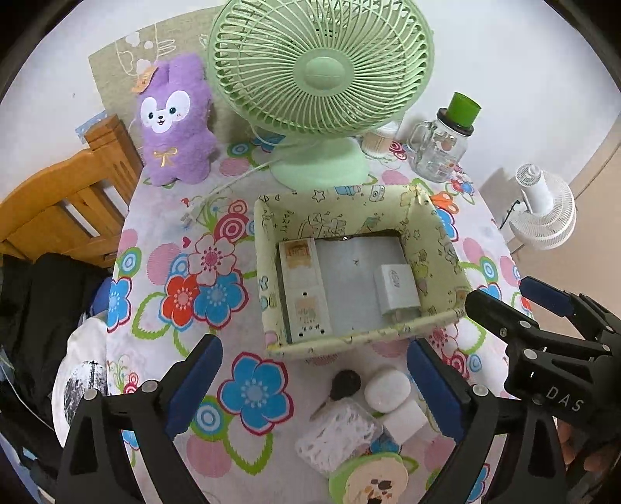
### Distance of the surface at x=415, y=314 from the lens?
Approx. 271 millimetres.

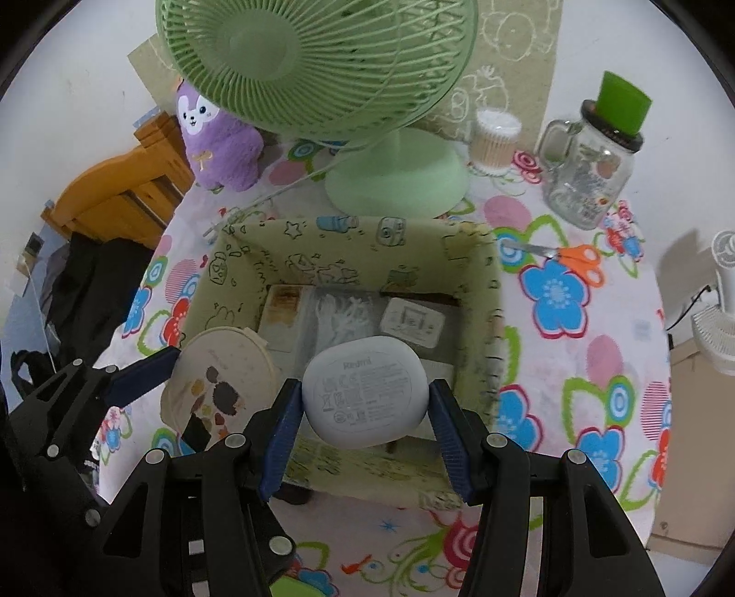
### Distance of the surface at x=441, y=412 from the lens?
Approx. 95 millimetres.

